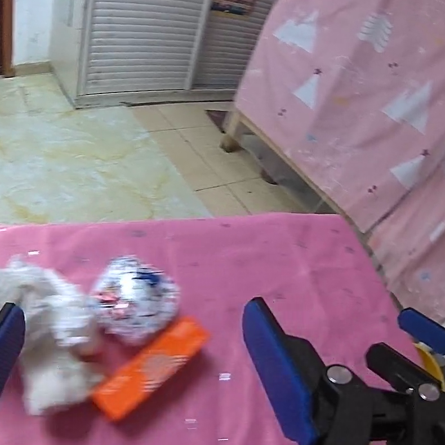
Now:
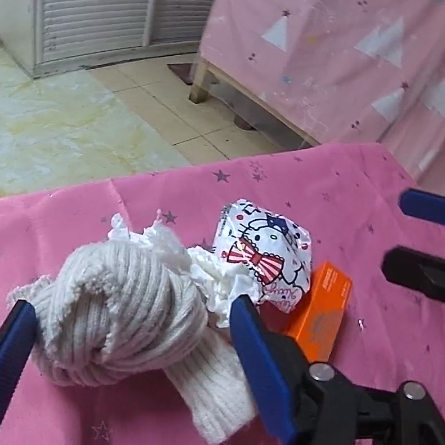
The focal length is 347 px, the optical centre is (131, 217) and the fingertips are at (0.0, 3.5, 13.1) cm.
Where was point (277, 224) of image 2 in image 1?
[149, 278]
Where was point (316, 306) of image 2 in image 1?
[159, 348]
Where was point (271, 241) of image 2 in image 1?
[133, 290]
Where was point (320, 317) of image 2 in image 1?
[158, 358]
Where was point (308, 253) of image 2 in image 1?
[174, 305]
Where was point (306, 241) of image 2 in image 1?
[175, 295]
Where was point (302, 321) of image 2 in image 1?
[141, 356]
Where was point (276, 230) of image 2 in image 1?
[145, 282]
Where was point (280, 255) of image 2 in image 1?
[137, 301]
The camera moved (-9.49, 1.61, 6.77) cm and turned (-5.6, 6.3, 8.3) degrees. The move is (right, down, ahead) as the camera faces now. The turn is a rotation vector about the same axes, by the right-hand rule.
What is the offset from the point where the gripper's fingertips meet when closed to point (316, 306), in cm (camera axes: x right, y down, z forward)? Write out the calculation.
Match in image 1: (159, 348)
Lens distortion: too large to triangulate
Depth by eye ≈ 16.3 cm
Right of the camera ≈ 10.0 cm
Down from the camera ≈ 4.8 cm
From the fingertips = (right, down, depth) − fingertips = (10.0, 4.8, 16.3) − (0.0, 3.5, 13.1) = (10.0, 1.3, 3.2) cm
Would the fingertips close on that exact spot? no
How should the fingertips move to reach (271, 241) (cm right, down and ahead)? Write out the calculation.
Match in image 1: (133, 290)
Lens distortion: small
With the camera's turn undone = (133, 290) rotated by (5.6, -6.3, -8.3) degrees = (103, 257)
Disparity in x = 103 − 271 = -168 px
Pixels from centre = 103 − 131 = -28 px
Depth = (focal length × move right − pixels from centre × move ahead) / disparity = (347 × (-9.49) − (-28) × 6.77) / (-168) = (-3293.03 − (-189.56)) / (-168) = -3103.47 / (-168) = 18.5 cm
Right of the camera ≈ 8.0 cm
Down from the camera ≈ 1.4 cm
From the fingertips = (right, down, depth) − fingertips = (8.0, 1.4, 18.5) − (0.0, 3.5, 13.1) = (8.0, -2.1, 5.4) cm
Would the fingertips close on that exact spot? no
